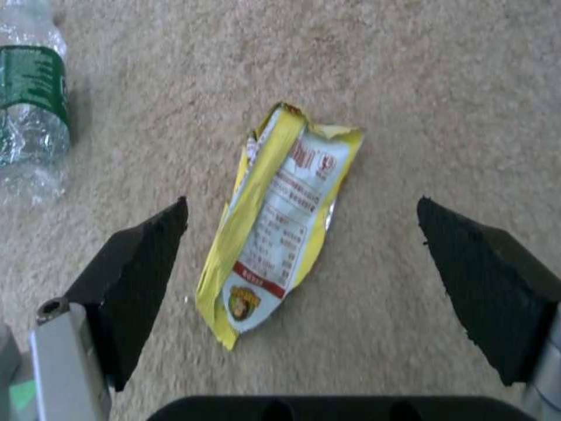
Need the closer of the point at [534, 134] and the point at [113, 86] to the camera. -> the point at [534, 134]
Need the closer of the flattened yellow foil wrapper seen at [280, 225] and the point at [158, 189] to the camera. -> the flattened yellow foil wrapper seen at [280, 225]
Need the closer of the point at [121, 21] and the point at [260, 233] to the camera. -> the point at [260, 233]
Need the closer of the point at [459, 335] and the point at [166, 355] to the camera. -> the point at [459, 335]
